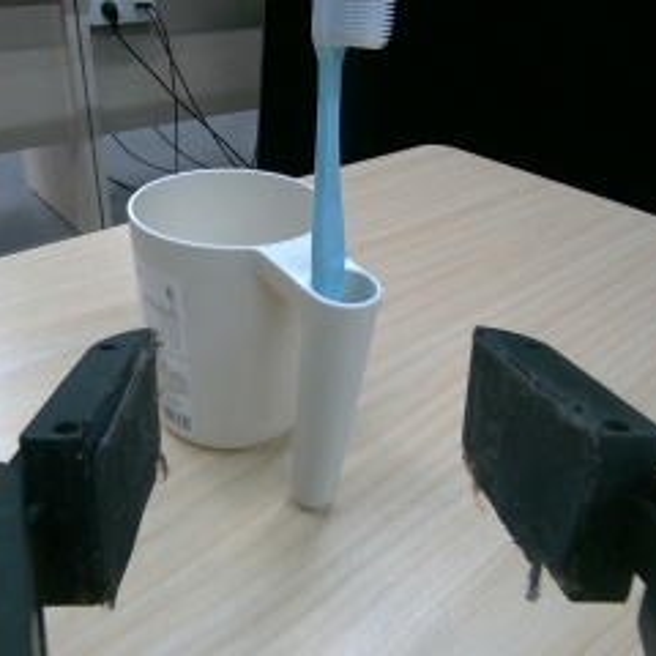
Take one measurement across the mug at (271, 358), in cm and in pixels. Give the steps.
Real size ≈ 13.5 cm
Edges: (240, 171), (294, 495)
Apparent size = √((294 − 240)² + (495 − 171)²) = 328 px
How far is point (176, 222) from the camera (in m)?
0.251
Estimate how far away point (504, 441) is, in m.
0.090
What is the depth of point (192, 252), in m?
0.197
